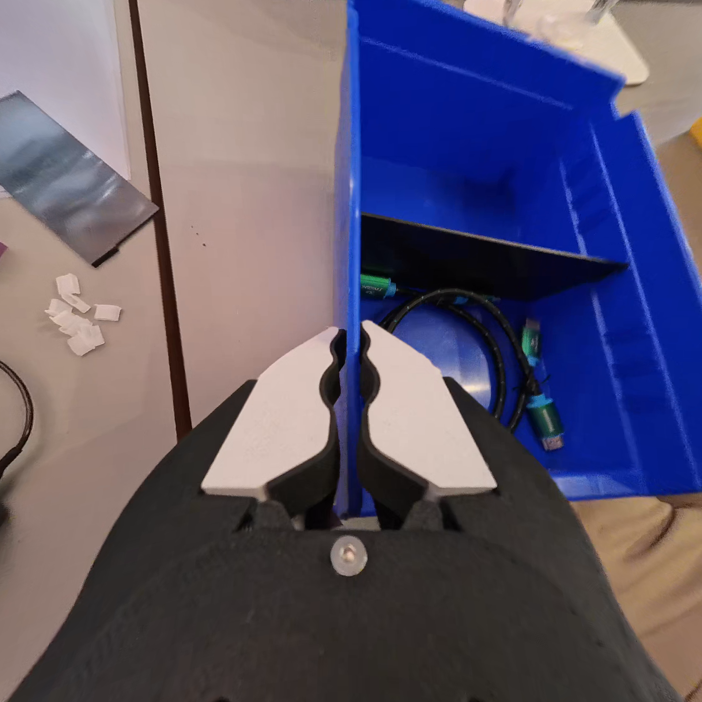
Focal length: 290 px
> The spot at pixel [81, 496] — depth, in metres? Answer in JSON.
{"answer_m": 0.199}
> which of the spot at pixel [548, 428] and the grey shiny sheet at [64, 181] does the camera see from farther away
Answer in JSON.
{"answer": "grey shiny sheet at [64, 181]"}
> The blue bin at [351, 190] further away than the spot at pixel [314, 308]? Answer in JSON.
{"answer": false}
> Of the two, the spot at pixel [353, 129] and the black divider at [474, 258], which one is farther back? Answer in JSON.
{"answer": "black divider at [474, 258]"}
> Let me know the depth of the spot at pixel [309, 410]. Give it in metres. Answer in JSON.
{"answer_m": 0.082}
> How far away does the spot at pixel [644, 407] sit from the point where this was shot, in metres? Answer in JSON.
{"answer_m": 0.178}
